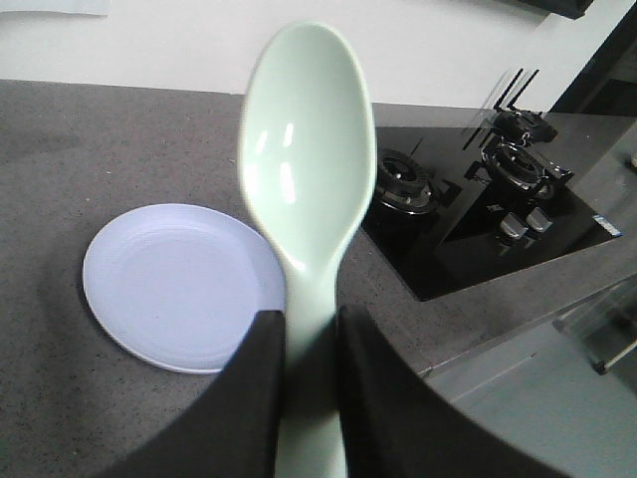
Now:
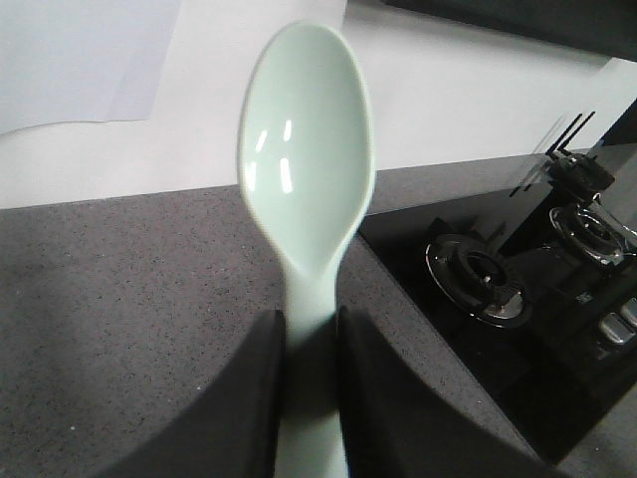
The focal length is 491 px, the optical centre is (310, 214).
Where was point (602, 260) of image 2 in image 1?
[523, 186]
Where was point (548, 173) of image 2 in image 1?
[493, 124]
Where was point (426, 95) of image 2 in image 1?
[360, 28]
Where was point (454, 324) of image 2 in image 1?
hidden
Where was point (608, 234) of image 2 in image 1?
[532, 166]
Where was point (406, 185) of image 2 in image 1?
hidden
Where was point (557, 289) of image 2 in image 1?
[471, 199]
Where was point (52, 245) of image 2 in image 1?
[27, 106]
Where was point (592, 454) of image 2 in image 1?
[466, 302]
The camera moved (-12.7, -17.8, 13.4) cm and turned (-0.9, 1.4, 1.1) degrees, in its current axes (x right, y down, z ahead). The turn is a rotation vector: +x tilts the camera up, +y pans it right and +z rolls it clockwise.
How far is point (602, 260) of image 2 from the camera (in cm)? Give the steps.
In image 1: (523, 186)
Lens distortion: small
With the camera's turn undone = (523, 186) rotated by (0.9, -1.4, -1.1) degrees = (508, 175)
Parallax in x = 508 - 602 = -94 px
Pixels from centre = 508 - 310 = 198 px
Depth = (focal length * move right - pixels from centre * move ahead) / parallax = (491 * (-12.7) - 198 * 13.4) / (-94) = (-6235.7 - 2653.2) / (-94) = -8888.9 / (-94) = 94.6 cm
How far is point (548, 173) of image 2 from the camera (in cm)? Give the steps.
In image 1: (493, 124)
Lens distortion: small
With the camera's turn undone = (493, 124) rotated by (0.9, -1.4, -1.1) degrees = (478, 113)
Parallax in x = 478 - 548 = -70 px
Pixels from centre = 478 - 310 = 168 px
Depth = (focal length * move right - pixels from centre * move ahead) / parallax = (491 * (-12.7) - 168 * 13.4) / (-70) = (-6235.7 - 2251.2) / (-70) = -8486.9 / (-70) = 121.2 cm
